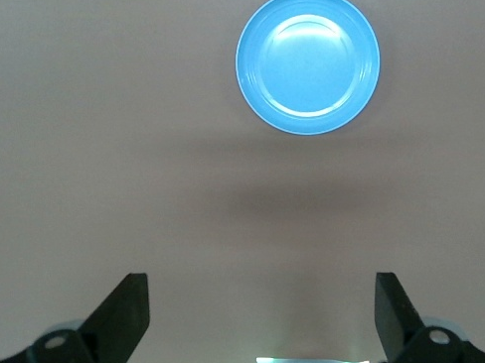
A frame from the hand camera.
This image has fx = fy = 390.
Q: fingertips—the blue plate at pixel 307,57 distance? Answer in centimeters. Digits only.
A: 41.9
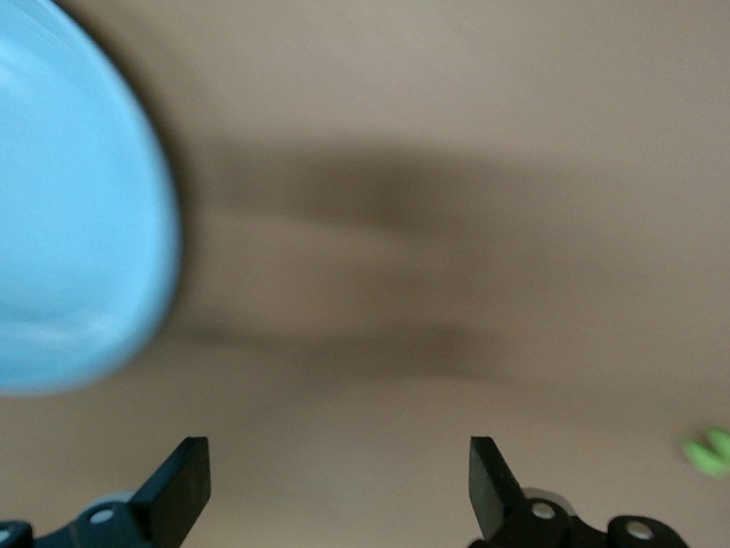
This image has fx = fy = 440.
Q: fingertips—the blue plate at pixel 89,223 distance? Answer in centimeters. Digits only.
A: 15.9
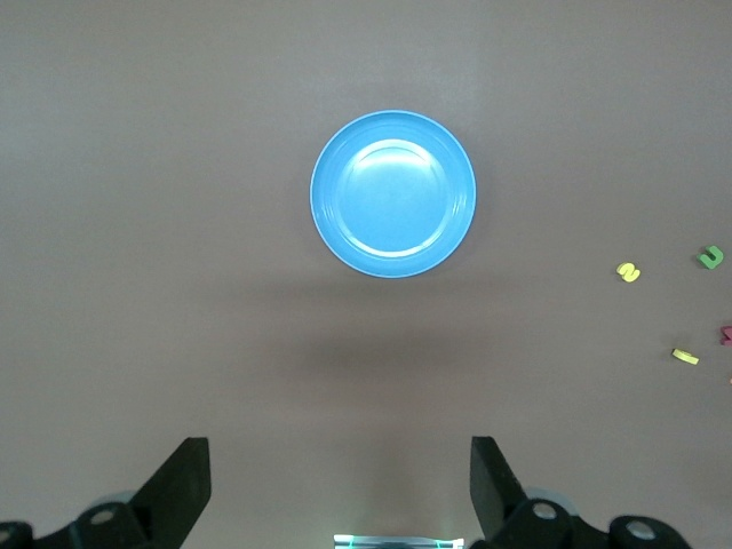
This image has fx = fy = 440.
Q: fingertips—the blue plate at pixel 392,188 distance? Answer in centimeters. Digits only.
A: 41.9
